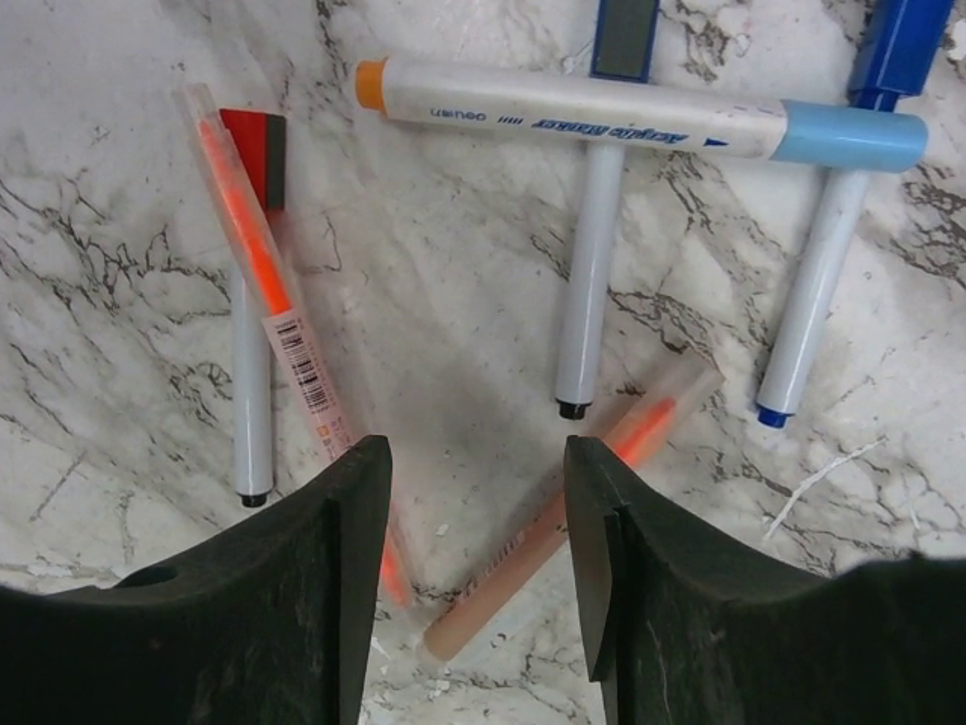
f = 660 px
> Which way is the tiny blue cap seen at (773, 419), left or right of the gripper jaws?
right
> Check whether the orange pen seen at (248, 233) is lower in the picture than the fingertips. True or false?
false
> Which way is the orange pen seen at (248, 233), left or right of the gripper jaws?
left
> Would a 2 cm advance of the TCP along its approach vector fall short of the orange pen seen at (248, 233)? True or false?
true
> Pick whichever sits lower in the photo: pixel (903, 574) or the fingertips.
pixel (903, 574)
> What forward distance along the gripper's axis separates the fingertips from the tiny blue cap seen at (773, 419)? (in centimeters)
1.5 cm
